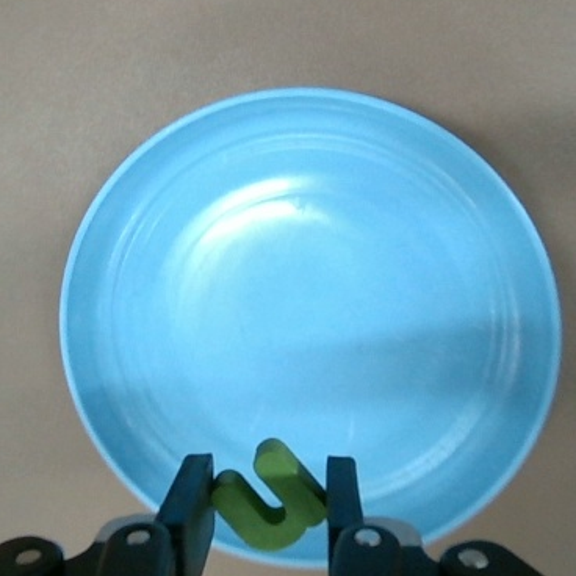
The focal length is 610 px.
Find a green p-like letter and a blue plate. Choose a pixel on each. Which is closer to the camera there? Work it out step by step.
Green p-like letter: at (271, 528), depth: about 15.3 cm
Blue plate: at (306, 270), depth: about 25.5 cm
Comparison: 15.3 < 25.5
Answer: green p-like letter
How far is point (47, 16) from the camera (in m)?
0.247
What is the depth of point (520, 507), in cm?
27.6
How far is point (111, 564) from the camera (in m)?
0.108
